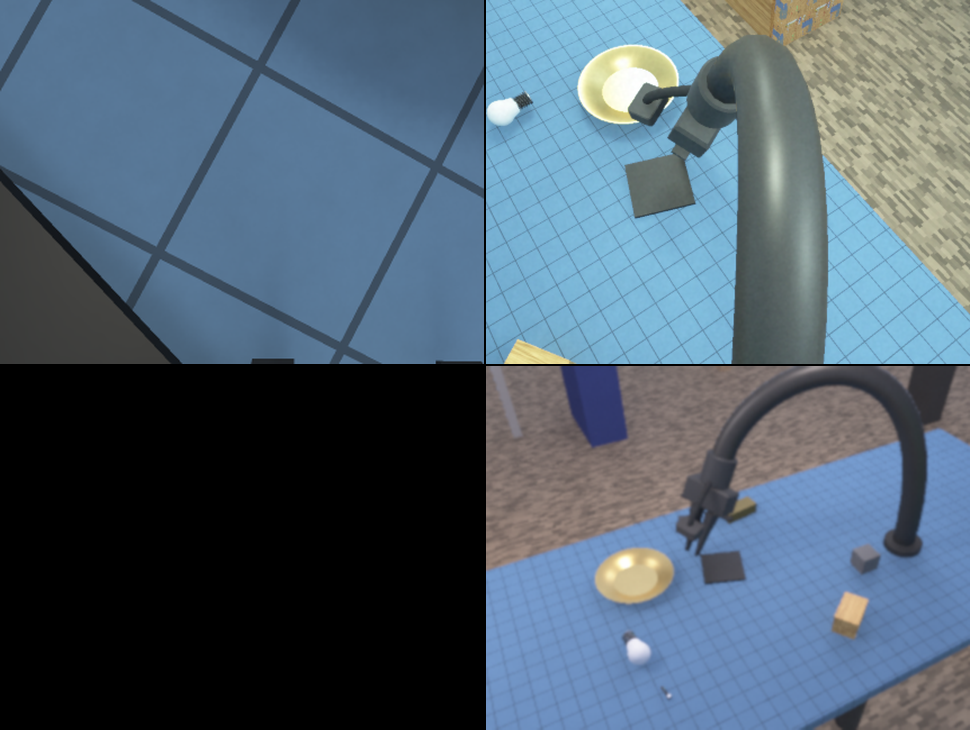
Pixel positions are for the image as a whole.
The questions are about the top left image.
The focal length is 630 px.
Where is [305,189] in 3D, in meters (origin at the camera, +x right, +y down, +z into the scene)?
(0.010, 0.001, 0.104)

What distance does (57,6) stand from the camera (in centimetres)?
10.1

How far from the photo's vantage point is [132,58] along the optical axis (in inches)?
4.01

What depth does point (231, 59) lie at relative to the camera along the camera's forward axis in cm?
10.3

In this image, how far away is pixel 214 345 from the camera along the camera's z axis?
0.338ft

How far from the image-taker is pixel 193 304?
0.103m

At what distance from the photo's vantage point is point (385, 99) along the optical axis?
0.104 m

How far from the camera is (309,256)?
10.4cm

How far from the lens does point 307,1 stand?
0.340 ft

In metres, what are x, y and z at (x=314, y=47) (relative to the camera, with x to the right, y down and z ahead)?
(0.012, -0.022, 0.104)

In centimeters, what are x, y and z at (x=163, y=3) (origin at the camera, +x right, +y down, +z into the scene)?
(-1.3, -2.9, 10.2)

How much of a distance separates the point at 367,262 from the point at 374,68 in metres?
0.032

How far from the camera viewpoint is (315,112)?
0.104m
